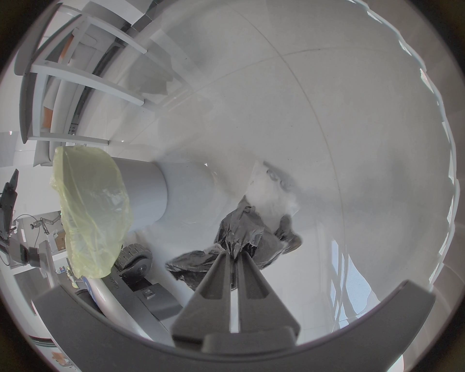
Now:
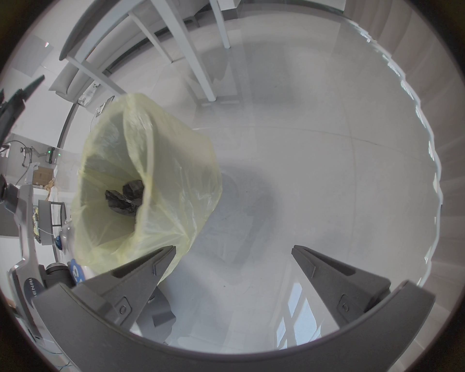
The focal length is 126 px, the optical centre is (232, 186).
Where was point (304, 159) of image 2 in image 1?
[229, 105]
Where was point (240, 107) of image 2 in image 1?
[162, 95]
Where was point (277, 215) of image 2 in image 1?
[222, 175]
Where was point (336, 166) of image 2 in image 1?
[271, 93]
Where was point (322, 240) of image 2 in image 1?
[289, 185]
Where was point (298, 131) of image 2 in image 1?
[215, 83]
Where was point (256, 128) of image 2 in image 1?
[178, 105]
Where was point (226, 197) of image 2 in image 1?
[175, 179]
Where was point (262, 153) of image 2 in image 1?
[188, 123]
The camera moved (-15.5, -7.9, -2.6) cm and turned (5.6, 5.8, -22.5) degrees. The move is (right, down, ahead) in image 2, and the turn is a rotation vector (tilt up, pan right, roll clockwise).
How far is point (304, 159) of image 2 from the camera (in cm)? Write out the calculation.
Same point in image 1: (229, 105)
Lens distortion: too large to triangulate
Estimated depth ≈ 29.5 cm
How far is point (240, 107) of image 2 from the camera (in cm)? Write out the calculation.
Same point in image 1: (162, 95)
Lens distortion: too large to triangulate
Estimated depth ≈ 34.9 cm
